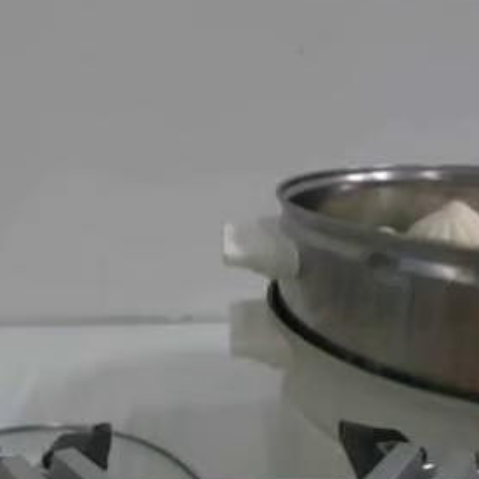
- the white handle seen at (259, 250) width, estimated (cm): 4
